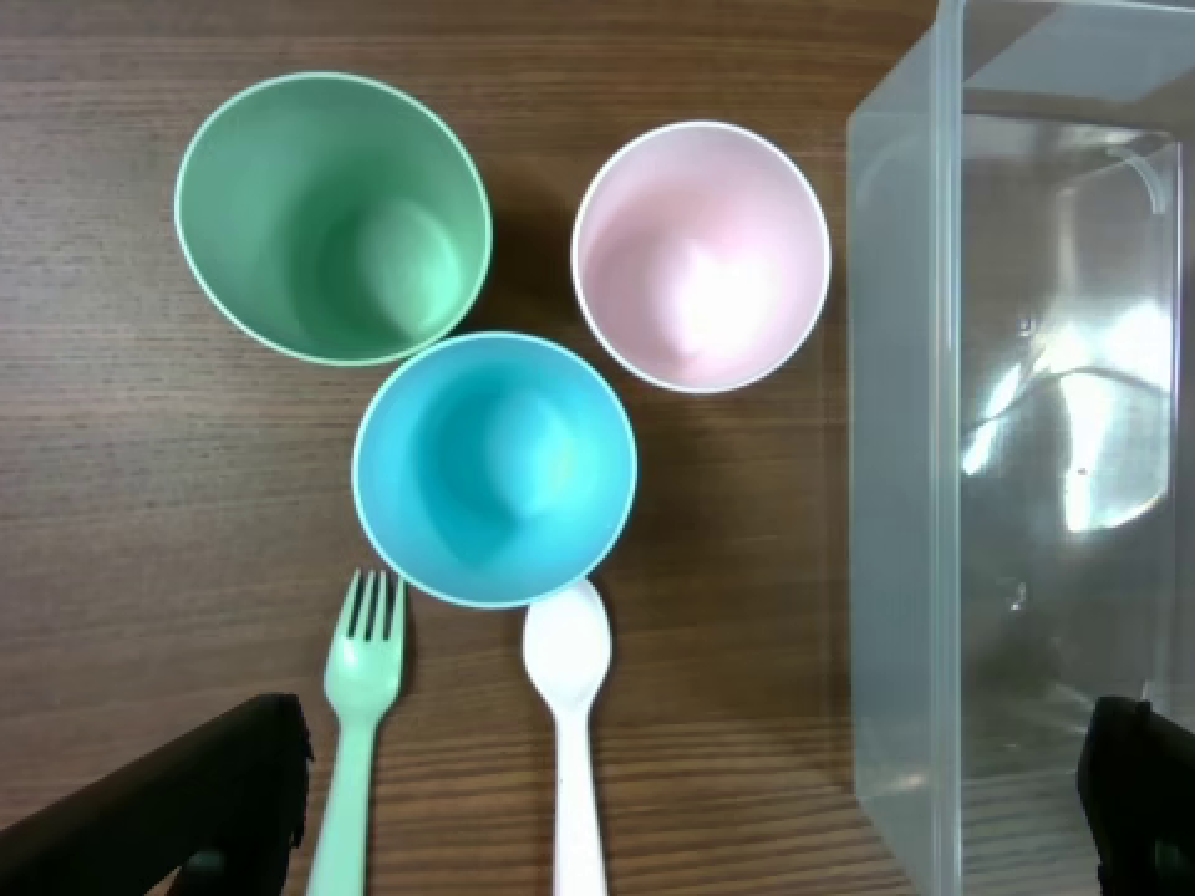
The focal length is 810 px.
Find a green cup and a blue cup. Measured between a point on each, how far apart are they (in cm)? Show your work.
Green cup: pixel (334, 215), depth ~ 27.6 cm
Blue cup: pixel (494, 446), depth ~ 29.8 cm
Difference in the image plane ~ 9.4 cm
Depth difference = 29.8 - 27.6 = 2.2 cm
Distance = sqrt(difference in the image plane**2 + depth difference**2) = sqrt(9.4**2 + 2.2**2) = 9.7 cm
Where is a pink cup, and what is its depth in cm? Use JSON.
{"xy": [700, 247], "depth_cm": 30.9}
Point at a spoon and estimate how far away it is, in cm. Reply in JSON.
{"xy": [566, 648], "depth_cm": 30.7}
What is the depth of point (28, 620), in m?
0.272
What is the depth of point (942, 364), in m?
0.238
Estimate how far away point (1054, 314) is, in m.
0.351
